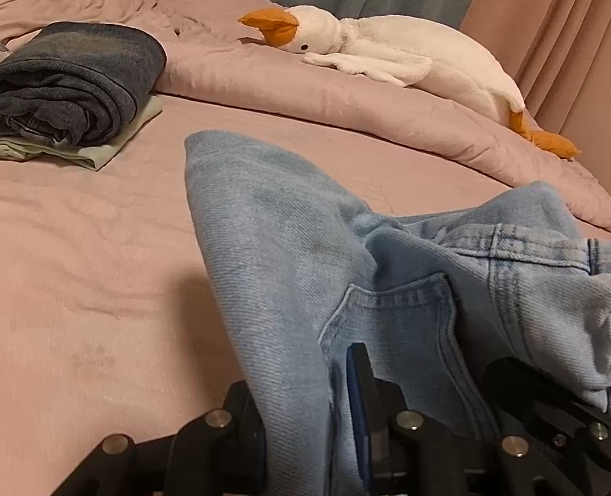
**Is the point at (257, 349) nearer than 20 centimetres to the camera or not? Format: JSON**
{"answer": true}

**The point at (290, 309) is how far from the camera (centimeters)? Format: JSON**
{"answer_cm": 11}

**Do you have the light blue jeans in sight? Format: JSON**
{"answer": true}

